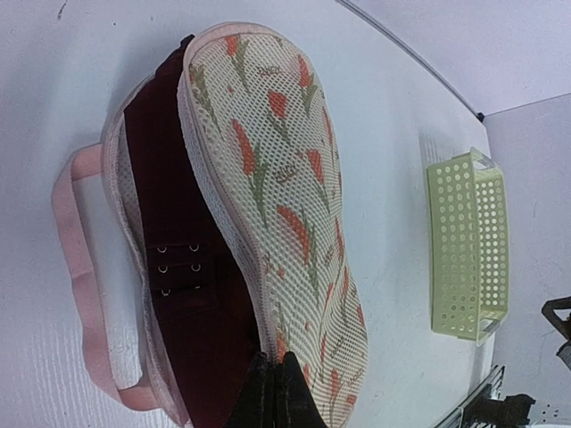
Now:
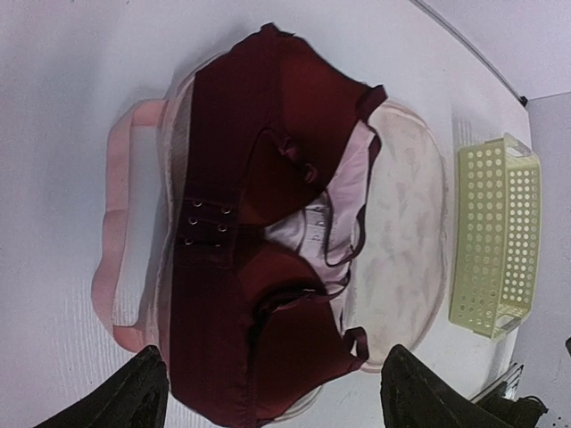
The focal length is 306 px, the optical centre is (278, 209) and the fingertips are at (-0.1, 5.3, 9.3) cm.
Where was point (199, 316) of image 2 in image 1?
[199, 359]
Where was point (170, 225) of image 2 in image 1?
[143, 274]
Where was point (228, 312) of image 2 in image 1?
[227, 349]
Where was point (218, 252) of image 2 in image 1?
[199, 294]
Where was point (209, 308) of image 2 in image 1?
[207, 350]
